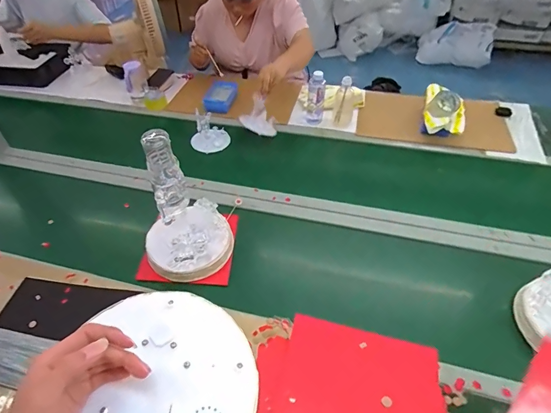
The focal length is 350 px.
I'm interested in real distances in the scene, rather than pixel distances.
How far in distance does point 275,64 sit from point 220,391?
1004 millimetres

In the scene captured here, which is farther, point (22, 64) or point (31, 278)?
point (22, 64)

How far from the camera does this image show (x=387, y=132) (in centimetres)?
132.7

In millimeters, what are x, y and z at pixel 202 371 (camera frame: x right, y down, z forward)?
(-75, 169, 355)

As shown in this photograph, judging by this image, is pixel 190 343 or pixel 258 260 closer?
pixel 190 343

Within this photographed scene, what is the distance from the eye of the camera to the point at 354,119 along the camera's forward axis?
4.119 ft

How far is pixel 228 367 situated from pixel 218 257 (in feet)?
1.503

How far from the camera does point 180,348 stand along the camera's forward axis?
369 mm

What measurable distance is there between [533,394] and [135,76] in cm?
146.5

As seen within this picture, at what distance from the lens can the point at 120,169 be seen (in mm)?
1065

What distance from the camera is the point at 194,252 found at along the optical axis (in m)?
0.772

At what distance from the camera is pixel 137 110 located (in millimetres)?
1304

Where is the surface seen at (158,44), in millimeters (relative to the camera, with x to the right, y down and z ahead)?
(-434, -595, 1268)

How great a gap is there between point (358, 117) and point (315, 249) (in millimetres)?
585

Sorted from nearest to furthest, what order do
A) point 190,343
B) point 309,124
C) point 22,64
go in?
1. point 190,343
2. point 309,124
3. point 22,64

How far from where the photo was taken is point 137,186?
1.074 meters

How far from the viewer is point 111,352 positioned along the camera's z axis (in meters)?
0.311

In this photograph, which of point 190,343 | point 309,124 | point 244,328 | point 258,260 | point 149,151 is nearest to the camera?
point 190,343

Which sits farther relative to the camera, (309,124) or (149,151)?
(309,124)

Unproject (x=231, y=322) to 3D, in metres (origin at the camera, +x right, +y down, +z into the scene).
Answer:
(-0.051, 0.131, 0.394)

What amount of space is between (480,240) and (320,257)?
0.390 metres

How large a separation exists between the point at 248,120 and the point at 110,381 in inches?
36.08

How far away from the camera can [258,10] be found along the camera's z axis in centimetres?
132.3
